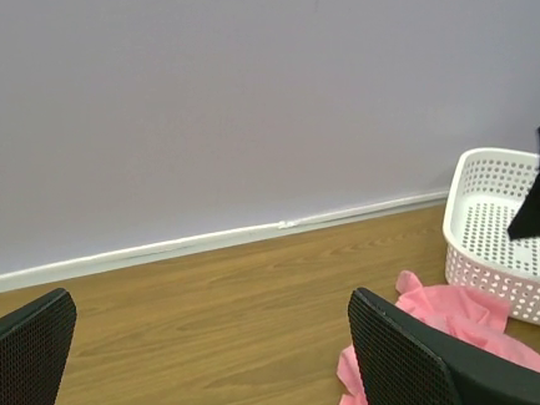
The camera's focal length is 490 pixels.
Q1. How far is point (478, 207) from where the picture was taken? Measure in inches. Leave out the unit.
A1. 33.7

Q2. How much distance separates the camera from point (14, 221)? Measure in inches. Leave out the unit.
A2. 24.5

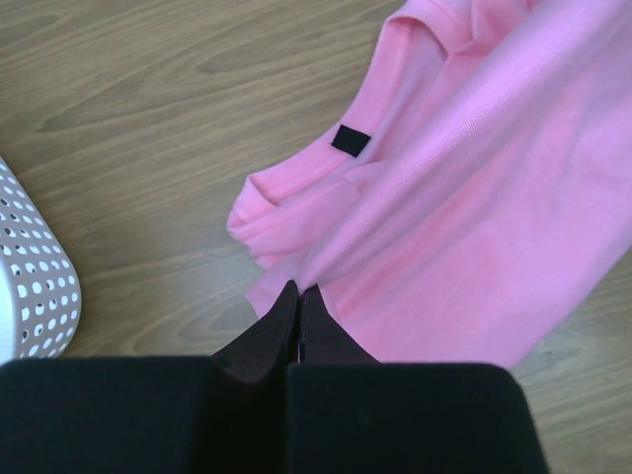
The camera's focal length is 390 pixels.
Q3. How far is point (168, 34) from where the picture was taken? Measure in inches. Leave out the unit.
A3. 10.4

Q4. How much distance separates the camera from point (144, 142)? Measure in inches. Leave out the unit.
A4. 10.4

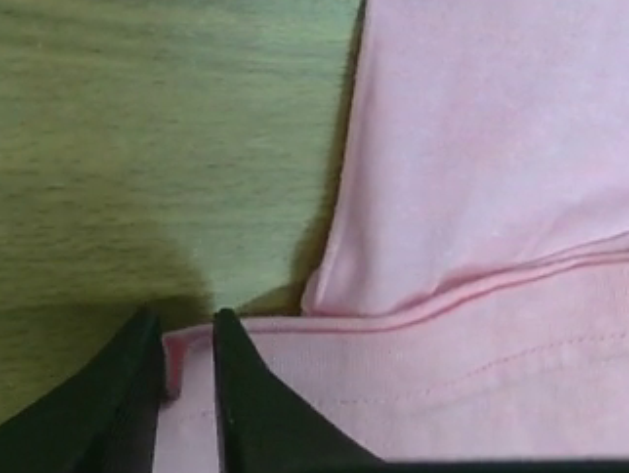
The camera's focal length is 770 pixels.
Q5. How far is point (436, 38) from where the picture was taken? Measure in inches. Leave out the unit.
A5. 6.1

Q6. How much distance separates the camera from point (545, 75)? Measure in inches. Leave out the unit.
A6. 6.5

